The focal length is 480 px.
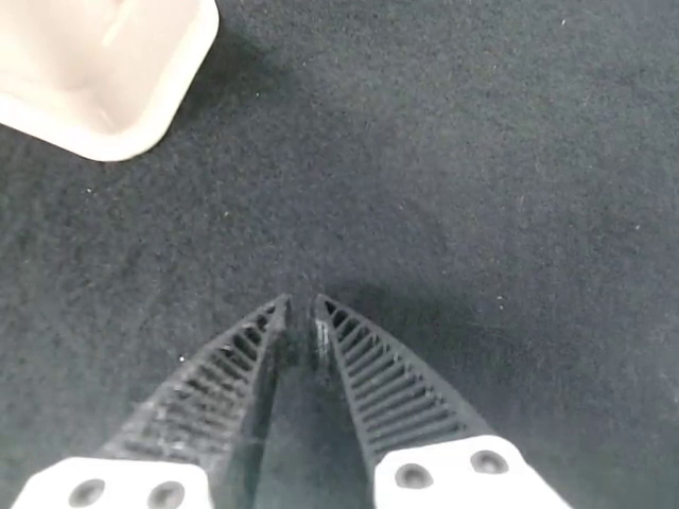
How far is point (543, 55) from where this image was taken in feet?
0.534

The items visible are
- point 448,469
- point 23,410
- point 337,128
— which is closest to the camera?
point 448,469

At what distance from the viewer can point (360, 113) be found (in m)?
0.151

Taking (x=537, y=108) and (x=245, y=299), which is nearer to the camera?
(x=245, y=299)

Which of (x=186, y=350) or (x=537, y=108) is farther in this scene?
(x=537, y=108)

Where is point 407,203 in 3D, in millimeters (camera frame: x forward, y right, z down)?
(146, 23, -13)

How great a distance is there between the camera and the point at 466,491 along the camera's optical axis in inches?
2.82

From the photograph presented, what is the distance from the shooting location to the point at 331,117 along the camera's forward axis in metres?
0.150

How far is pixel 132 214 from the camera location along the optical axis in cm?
13.8

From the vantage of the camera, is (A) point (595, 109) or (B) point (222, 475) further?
(A) point (595, 109)

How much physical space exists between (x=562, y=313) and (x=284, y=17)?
0.413 ft

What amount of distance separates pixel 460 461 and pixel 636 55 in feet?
0.522

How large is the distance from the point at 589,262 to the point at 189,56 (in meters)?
0.133

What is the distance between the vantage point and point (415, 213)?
0.478ft

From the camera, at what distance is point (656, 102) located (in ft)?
0.534

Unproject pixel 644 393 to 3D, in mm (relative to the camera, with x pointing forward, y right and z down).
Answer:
(139, 90, 42)

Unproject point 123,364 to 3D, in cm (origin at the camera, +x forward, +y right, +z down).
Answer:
(12.9, -5.6, 3.1)

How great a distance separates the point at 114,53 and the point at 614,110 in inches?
5.97

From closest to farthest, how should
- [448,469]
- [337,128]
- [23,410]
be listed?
1. [448,469]
2. [23,410]
3. [337,128]

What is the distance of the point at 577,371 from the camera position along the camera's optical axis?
0.455 ft

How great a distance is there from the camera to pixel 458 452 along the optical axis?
77mm

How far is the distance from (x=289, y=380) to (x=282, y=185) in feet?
0.185

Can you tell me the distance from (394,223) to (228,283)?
0.052m
